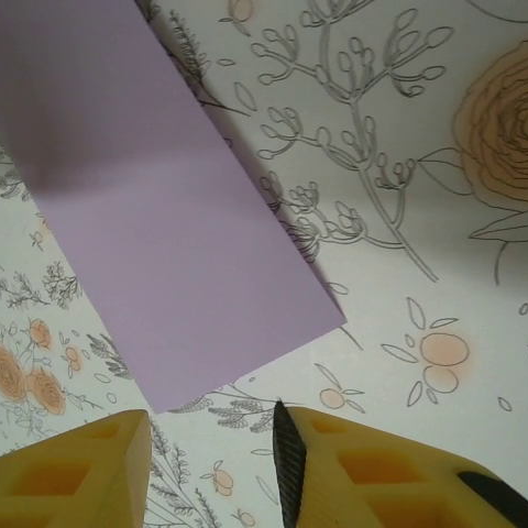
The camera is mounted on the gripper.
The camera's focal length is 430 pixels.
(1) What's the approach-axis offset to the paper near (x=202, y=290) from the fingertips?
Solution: Roughly 8.0 cm.
